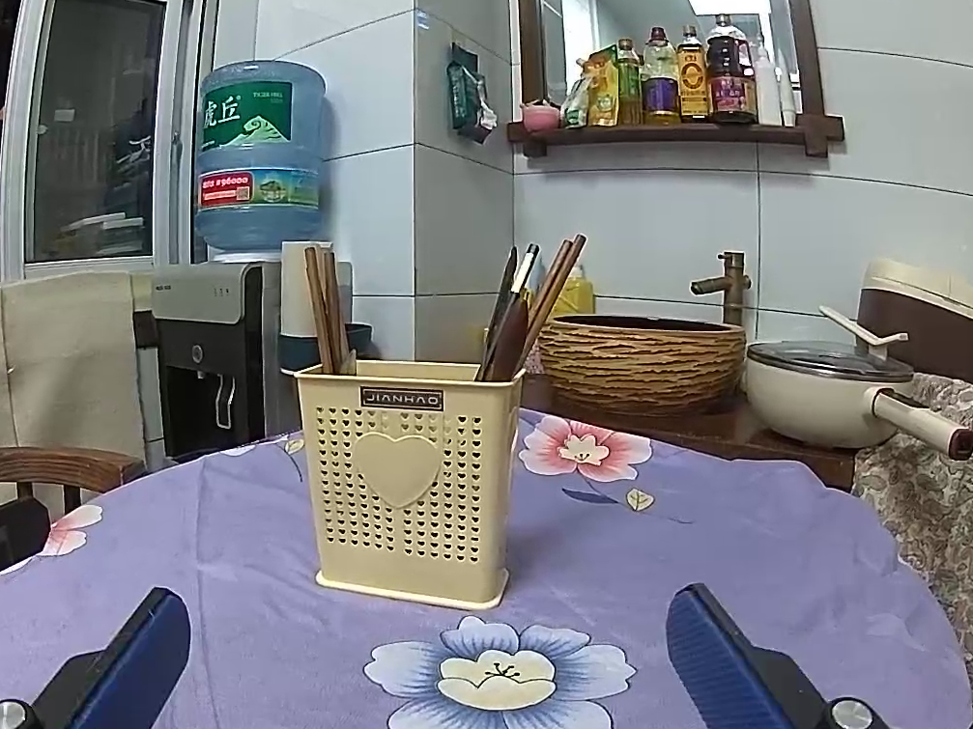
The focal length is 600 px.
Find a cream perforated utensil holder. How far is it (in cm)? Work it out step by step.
Pixel: (407, 445)
Endpoints: (308, 474), (509, 489)
Apparent size = √((509 − 308)² + (489 − 474)²) = 202 px
True size ≈ 13.4 cm
Depth = focal length × true size / apparent size = 600 × 13.4 / 202 = 39.8 cm
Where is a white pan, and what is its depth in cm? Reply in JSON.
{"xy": [815, 393], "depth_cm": 68.6}
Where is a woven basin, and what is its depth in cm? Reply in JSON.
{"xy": [616, 363], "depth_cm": 89.2}
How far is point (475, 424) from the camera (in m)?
0.354
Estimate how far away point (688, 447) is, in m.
0.808
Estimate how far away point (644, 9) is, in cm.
108.9
